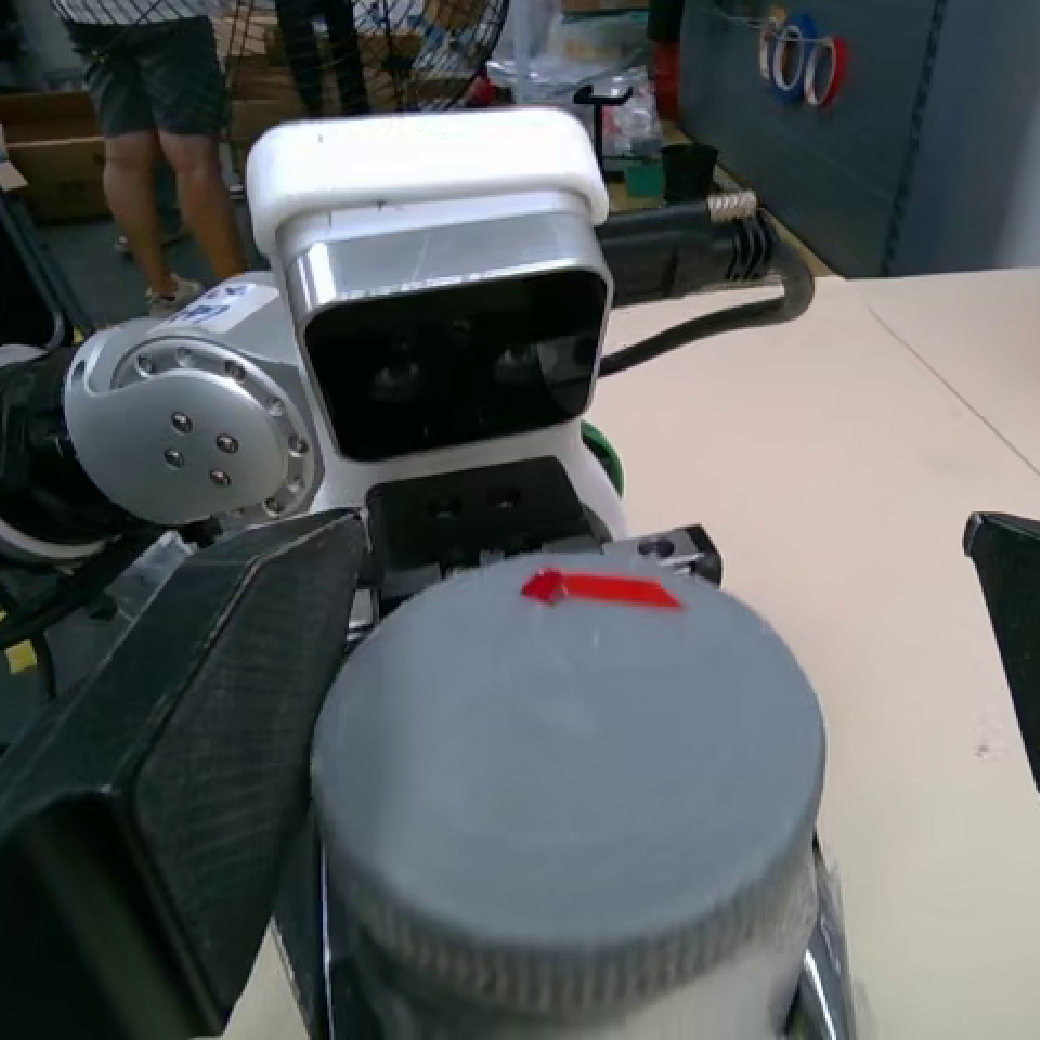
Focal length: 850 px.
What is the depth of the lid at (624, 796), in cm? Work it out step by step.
Actual span: about 4.4 cm
Opposite edges: (313, 796), (820, 796)
Span in the image = 820 - 313 = 507 px
Depth = focal length * actual span / span in the image = 850 * 4.4 / 507 = 7.4 cm
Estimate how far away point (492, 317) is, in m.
0.113
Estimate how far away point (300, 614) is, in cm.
7.6
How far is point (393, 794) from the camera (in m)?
0.072
